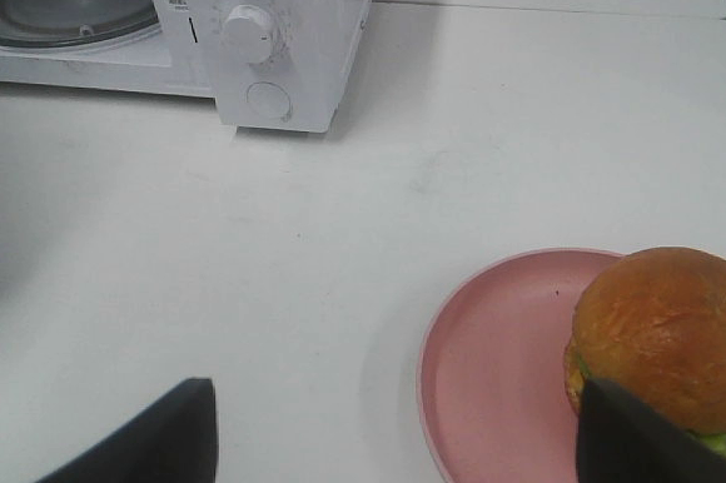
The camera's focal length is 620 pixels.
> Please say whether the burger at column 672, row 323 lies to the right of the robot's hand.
Yep
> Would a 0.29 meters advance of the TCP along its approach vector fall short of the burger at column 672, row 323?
Nope
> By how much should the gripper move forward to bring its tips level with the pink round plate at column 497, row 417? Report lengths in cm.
21.1
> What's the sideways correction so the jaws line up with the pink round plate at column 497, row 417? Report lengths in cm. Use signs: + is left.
-6.3
